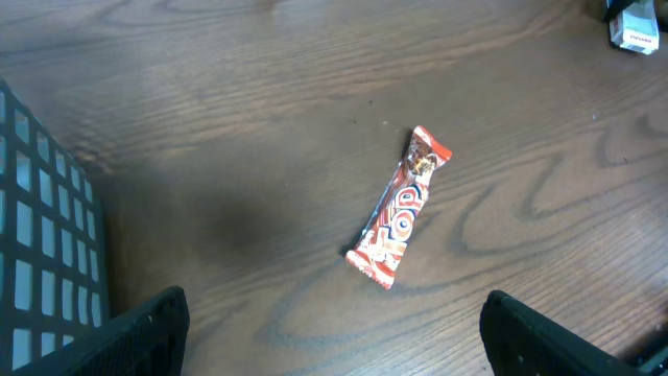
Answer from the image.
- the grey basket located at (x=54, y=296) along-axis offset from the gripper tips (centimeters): 8
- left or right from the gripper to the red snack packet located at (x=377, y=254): right
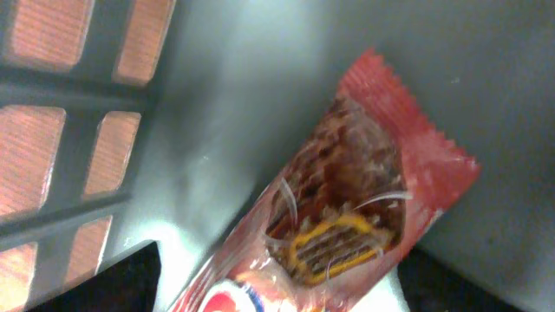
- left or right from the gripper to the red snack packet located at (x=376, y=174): right
